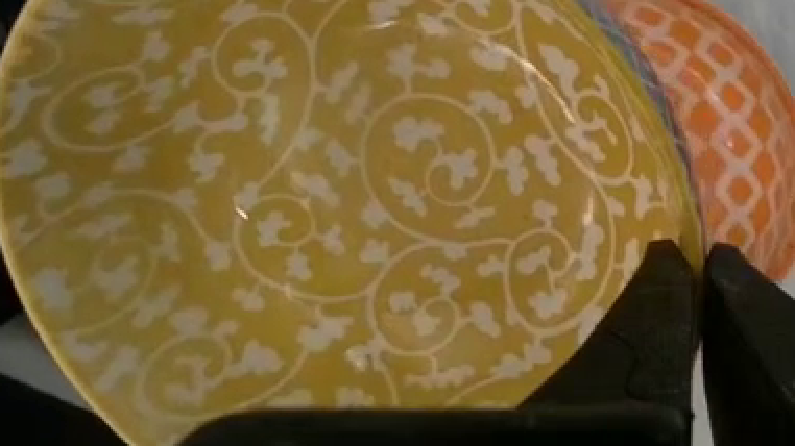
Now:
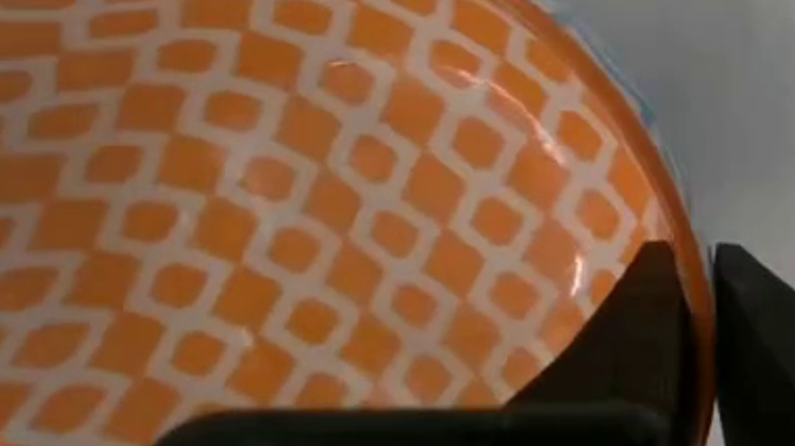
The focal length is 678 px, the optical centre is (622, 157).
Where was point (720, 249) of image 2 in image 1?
on the gripper
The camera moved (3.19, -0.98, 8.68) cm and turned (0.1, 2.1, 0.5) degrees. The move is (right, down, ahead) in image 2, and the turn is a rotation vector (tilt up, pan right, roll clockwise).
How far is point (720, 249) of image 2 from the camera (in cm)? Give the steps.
Match in image 1: it moves with the camera, so can't triangulate
Depth by eye ≈ 10.4 cm
